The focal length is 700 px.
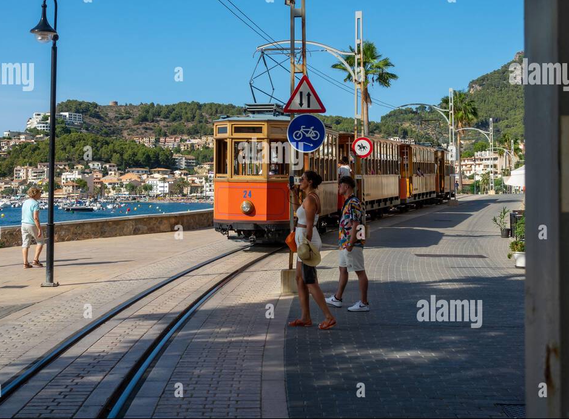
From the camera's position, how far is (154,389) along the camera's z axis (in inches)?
232

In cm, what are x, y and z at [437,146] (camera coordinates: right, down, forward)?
(1040, -429, 4784)

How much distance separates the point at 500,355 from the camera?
7.09 m

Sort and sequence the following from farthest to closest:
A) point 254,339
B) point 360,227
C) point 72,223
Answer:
1. point 72,223
2. point 360,227
3. point 254,339

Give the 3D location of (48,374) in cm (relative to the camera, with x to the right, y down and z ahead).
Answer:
(-213, 149, 633)

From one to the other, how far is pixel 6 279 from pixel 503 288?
28.9ft

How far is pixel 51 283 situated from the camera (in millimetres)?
11919

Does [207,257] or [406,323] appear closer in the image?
[406,323]

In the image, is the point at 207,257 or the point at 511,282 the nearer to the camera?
the point at 511,282

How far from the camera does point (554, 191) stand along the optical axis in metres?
2.27

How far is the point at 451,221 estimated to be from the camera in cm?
2967

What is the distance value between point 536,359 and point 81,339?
21.0 ft

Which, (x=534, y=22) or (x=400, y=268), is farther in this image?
(x=400, y=268)

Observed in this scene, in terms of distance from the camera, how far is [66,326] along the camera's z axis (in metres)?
8.54

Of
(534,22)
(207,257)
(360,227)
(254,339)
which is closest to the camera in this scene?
(534,22)

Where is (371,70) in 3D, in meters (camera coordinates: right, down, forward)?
(5.56, -8.85, 44.50)

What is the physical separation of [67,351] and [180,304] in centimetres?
298

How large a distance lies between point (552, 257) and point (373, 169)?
85.8ft

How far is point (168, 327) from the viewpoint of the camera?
8559 millimetres

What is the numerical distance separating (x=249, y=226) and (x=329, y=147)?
16.4ft

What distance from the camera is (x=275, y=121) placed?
58.1 feet

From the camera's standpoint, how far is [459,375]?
6298 millimetres
